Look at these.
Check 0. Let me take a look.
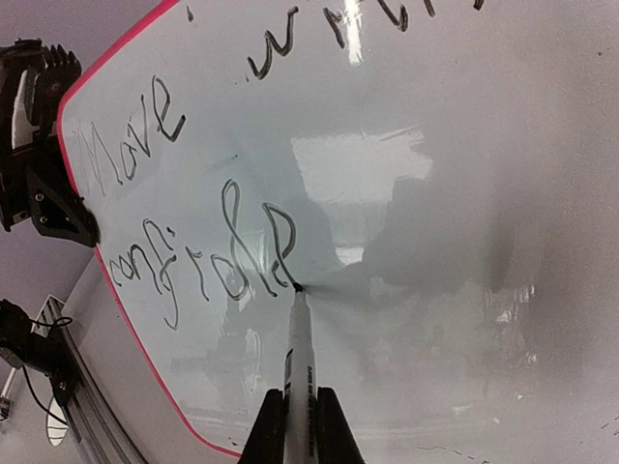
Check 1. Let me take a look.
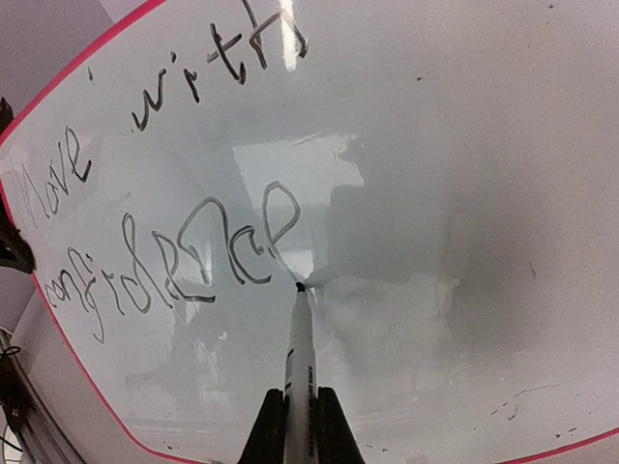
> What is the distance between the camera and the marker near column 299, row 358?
~10.5 centimetres.
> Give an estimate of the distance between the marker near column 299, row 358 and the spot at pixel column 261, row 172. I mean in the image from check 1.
~7.1 centimetres.
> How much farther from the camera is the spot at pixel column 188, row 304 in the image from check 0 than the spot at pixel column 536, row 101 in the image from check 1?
8.7 centimetres.
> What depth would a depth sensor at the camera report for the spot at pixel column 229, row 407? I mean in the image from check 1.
~18.1 centimetres.
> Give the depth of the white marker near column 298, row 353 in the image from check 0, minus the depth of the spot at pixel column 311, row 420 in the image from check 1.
3.3 centimetres.
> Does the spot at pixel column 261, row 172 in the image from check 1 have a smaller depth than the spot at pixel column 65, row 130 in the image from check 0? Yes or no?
Yes.
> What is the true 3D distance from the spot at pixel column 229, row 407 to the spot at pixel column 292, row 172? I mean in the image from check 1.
~14.7 centimetres.
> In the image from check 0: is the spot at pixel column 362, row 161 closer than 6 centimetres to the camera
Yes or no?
No.
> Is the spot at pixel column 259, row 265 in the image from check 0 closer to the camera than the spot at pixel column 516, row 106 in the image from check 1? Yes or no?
No.
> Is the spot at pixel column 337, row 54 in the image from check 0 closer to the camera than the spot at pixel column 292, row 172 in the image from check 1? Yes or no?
Yes.
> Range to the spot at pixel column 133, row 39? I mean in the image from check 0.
~13.2 centimetres.
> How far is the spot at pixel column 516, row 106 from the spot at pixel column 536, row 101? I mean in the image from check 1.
~0.9 centimetres.
